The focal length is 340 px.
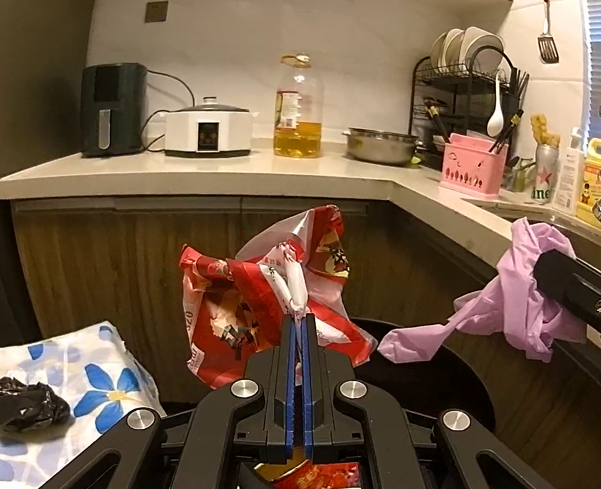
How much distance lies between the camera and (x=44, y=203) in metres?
0.611

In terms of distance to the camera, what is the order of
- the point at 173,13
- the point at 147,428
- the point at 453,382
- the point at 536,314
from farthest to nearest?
1. the point at 173,13
2. the point at 453,382
3. the point at 536,314
4. the point at 147,428

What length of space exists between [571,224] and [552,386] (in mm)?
568

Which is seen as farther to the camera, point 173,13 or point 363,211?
point 173,13

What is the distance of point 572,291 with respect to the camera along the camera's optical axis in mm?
93

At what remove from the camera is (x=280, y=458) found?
6.7 cm

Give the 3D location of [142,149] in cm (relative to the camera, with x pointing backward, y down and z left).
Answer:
(-99.7, -31.9, 53.0)

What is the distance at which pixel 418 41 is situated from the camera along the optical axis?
115.2cm

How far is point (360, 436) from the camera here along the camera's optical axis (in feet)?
0.220

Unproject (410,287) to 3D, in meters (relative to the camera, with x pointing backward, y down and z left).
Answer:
(-0.689, 0.092, -0.238)

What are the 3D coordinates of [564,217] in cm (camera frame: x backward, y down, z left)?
(-67.5, -7.2, -70.4)

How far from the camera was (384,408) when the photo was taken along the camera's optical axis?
0.072 m

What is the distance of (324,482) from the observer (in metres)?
0.292

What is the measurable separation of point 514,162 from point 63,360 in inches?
48.12

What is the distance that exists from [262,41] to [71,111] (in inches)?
29.33

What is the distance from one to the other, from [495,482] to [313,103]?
3.490 ft

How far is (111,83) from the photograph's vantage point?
0.814 meters

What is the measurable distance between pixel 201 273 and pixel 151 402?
0.867ft

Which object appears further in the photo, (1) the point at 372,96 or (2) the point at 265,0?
(1) the point at 372,96

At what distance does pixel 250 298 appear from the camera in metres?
0.128

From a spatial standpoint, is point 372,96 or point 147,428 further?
point 372,96

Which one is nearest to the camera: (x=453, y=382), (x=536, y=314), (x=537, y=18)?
(x=536, y=314)

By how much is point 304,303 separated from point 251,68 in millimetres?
1191
